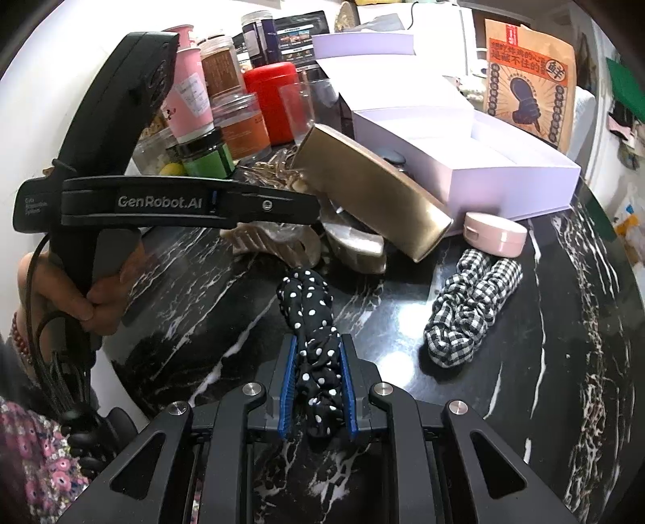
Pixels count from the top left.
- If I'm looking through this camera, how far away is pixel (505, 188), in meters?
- 0.149 m.
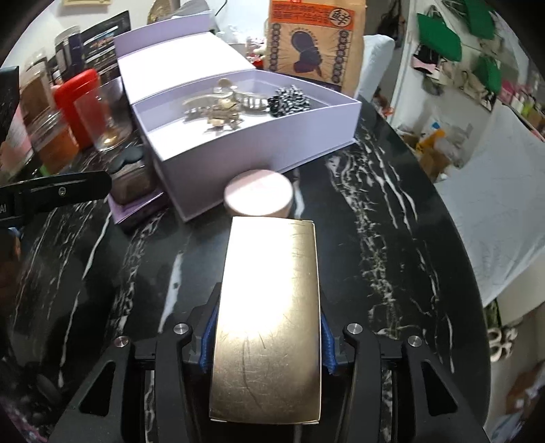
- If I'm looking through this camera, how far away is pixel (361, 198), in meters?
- 0.178 m.
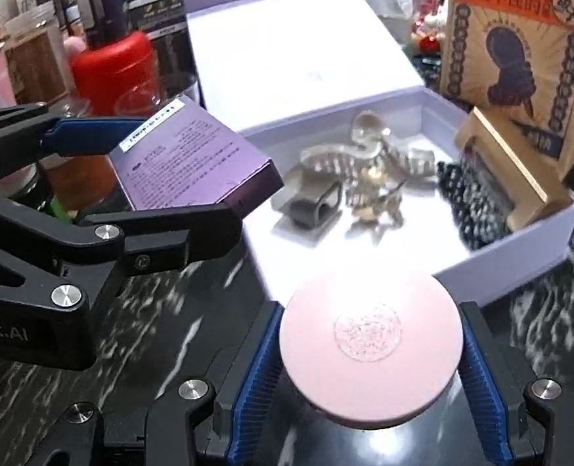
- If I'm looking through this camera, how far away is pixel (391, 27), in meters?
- 0.450 m.
